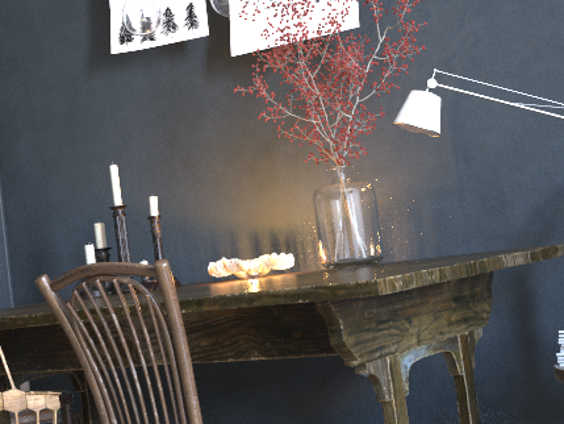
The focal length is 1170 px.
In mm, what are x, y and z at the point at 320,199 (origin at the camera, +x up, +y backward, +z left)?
(36, -3310, -105)

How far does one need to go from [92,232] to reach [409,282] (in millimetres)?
2079

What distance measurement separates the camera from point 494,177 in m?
3.39

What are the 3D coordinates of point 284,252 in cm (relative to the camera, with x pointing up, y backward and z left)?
(-13, -376, -1)

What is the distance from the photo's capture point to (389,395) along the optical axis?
2.57 metres

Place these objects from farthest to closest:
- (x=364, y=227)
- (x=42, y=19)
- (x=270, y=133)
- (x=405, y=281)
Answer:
(x=42, y=19) → (x=270, y=133) → (x=364, y=227) → (x=405, y=281)

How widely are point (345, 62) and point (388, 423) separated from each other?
105 cm

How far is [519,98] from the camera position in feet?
11.0

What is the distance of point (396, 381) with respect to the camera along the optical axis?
260 cm

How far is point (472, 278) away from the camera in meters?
3.02

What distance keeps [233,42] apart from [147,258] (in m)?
0.84

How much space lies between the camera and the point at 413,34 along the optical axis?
3.50 m

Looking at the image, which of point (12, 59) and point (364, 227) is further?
point (12, 59)

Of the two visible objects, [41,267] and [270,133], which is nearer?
[270,133]

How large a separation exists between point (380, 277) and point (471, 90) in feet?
4.18

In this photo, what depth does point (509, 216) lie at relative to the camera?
11.1 feet

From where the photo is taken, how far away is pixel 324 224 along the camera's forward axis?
331 centimetres

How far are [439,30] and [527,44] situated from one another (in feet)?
0.87

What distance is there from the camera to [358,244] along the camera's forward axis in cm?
328

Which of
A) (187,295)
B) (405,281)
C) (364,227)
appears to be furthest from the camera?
(364,227)

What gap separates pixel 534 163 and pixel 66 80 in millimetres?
1758

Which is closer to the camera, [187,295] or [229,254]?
[187,295]

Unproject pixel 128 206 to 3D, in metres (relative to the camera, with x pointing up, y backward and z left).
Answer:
(0.02, -4.08, 0.54)
